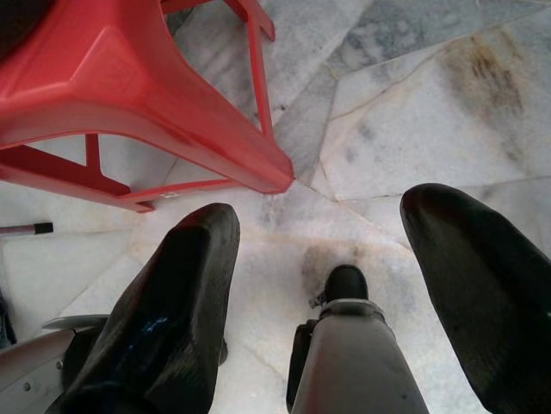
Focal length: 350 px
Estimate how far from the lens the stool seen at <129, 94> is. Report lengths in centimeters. 23.6cm
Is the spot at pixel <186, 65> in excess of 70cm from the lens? no
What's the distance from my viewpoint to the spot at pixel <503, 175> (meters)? 0.585m
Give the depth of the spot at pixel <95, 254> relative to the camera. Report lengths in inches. 28.3in
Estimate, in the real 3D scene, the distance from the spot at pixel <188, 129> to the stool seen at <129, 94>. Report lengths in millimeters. 74mm
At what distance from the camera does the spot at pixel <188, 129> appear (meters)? 0.306m
